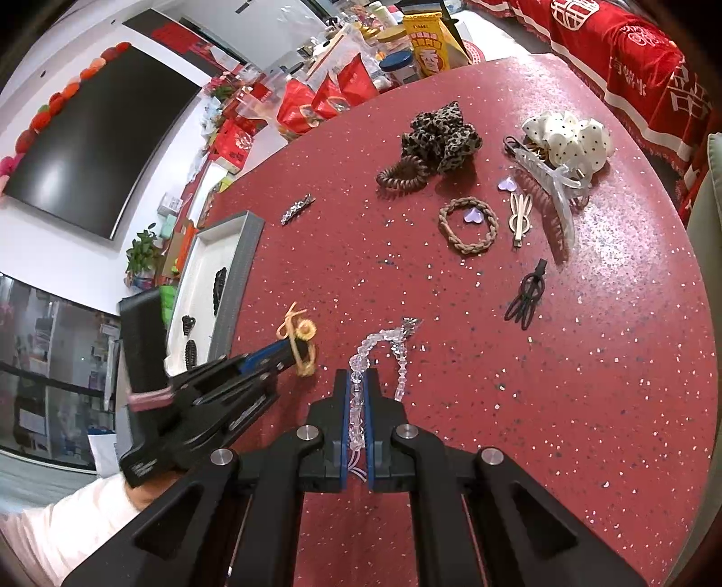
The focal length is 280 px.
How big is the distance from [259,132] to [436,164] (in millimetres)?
2507

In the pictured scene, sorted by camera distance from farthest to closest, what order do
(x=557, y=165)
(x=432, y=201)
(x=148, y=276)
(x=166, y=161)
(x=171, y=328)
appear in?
1. (x=166, y=161)
2. (x=148, y=276)
3. (x=171, y=328)
4. (x=432, y=201)
5. (x=557, y=165)

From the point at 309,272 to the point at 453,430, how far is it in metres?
0.227

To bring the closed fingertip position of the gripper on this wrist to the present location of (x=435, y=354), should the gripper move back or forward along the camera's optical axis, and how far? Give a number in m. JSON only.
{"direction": "forward", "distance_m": 0.086}

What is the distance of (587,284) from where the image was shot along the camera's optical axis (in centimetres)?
15.7

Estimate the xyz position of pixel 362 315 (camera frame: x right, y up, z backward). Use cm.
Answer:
(0.8, -0.7, -26.4)

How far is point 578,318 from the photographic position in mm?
156

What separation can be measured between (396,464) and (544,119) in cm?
29.7

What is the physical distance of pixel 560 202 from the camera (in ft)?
0.517

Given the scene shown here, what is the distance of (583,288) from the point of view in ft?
0.518

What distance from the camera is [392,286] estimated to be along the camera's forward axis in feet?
0.834

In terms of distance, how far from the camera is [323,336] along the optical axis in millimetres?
283

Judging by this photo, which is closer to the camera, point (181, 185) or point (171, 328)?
point (171, 328)

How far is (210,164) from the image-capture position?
70.32 inches

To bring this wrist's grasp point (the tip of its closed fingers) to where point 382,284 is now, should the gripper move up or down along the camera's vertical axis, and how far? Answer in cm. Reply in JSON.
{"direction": "up", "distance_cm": 5.9}

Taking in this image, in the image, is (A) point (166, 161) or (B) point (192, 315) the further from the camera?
(A) point (166, 161)

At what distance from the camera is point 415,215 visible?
261 mm

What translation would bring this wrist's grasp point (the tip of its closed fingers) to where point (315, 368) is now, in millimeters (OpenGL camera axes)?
(-40, -25, -148)

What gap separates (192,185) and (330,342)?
216.9 cm

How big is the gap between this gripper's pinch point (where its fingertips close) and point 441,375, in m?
0.105

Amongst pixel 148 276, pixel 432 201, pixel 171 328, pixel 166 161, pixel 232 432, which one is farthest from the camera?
pixel 166 161

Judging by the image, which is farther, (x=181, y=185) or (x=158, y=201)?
(x=181, y=185)

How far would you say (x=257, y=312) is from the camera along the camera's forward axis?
1.171 feet

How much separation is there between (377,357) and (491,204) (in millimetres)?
175

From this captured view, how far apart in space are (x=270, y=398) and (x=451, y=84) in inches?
17.41

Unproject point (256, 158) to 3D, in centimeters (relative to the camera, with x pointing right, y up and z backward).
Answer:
(-76.2, 118.4, -186.9)

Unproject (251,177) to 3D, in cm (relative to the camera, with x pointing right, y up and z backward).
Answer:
(-21.1, 27.0, -50.2)
